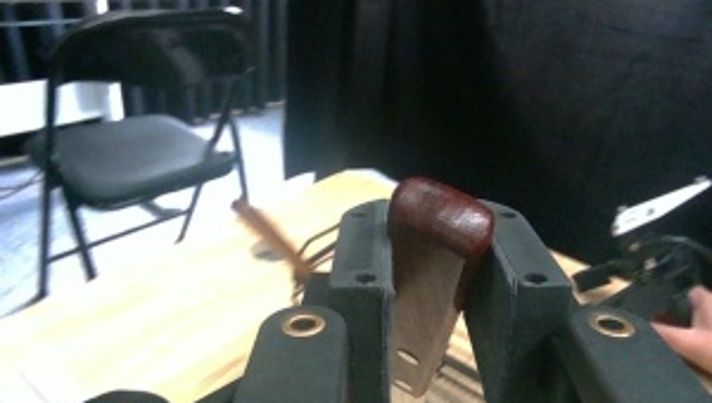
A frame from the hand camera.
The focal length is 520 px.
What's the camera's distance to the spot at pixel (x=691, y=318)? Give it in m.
0.47 m
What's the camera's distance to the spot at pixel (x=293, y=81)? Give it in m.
1.68 m
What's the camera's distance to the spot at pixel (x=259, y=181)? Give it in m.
2.16 m
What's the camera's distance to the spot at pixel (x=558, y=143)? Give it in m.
1.39 m
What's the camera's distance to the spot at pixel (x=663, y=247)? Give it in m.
0.46 m
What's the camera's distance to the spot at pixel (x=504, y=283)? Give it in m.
0.08 m
